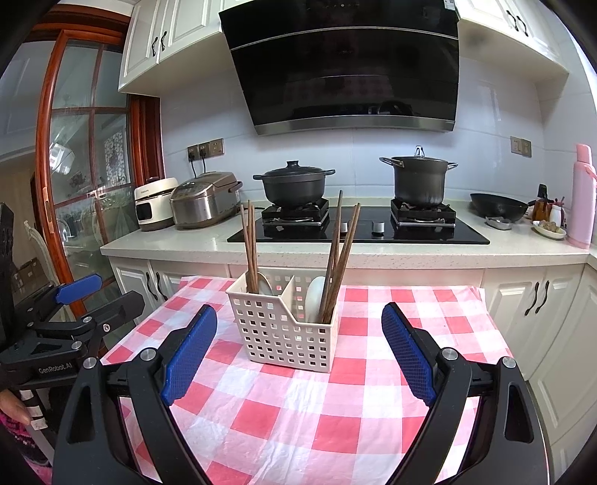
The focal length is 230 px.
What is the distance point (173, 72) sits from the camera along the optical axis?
80.4 centimetres

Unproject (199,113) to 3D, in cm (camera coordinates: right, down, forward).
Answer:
(-57.7, -76.7, 107.9)

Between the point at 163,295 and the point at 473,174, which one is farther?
the point at 473,174

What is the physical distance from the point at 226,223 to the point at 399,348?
0.921 metres

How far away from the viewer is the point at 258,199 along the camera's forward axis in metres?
1.189

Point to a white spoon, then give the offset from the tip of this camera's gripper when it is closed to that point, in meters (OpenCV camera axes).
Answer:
[315, 294], offset (0.022, 0.033, 0.203)

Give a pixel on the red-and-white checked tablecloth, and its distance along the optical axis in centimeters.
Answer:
(298, 410), 26.2 centimeters

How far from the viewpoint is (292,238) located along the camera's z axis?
65.9cm

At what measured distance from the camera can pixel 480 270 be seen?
1.552 feet

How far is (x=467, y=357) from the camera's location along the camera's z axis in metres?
0.284

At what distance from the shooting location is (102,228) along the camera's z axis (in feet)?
3.117

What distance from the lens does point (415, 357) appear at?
0.078 metres

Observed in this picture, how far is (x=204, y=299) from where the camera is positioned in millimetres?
562

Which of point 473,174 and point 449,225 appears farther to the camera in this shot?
point 473,174

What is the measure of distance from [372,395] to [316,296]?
174mm

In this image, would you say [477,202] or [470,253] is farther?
[477,202]

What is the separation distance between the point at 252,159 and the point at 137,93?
0.899m

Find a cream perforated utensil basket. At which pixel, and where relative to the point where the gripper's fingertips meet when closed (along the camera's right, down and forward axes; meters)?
(287,328), offset (-0.018, 0.077, 0.176)

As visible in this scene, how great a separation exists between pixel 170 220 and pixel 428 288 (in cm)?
110.4

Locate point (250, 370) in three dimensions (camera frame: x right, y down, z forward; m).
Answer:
(-0.082, 0.205, 0.339)

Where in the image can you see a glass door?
(75, 186)
